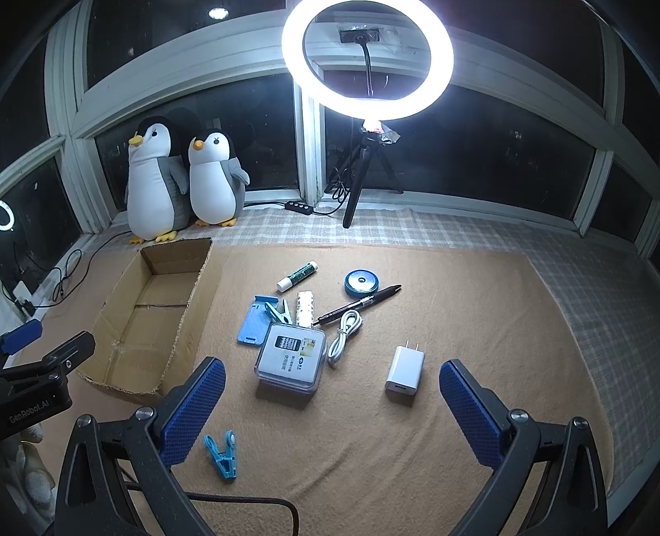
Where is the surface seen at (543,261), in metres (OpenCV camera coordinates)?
(0.487, -0.055, 0.431)

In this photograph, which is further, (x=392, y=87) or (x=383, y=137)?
(x=383, y=137)

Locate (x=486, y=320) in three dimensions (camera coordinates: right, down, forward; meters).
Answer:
(0.230, 0.052, 0.325)

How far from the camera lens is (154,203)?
44.8cm

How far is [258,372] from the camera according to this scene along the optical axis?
257mm

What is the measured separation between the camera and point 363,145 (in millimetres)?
432

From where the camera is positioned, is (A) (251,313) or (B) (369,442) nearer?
(B) (369,442)

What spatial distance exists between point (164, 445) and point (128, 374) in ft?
1.029

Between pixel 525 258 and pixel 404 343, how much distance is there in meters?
0.370

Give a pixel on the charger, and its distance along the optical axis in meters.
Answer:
(404, 369), 0.258 meters

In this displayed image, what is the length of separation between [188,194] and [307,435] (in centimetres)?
55.9

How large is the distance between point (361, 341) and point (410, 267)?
0.553 ft

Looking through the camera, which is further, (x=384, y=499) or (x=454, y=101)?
(x=454, y=101)

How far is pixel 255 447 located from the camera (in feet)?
0.710

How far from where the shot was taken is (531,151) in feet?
1.470

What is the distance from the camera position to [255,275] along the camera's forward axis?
1.316ft

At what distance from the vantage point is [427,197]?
1.886 feet

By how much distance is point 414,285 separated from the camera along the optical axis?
379 mm
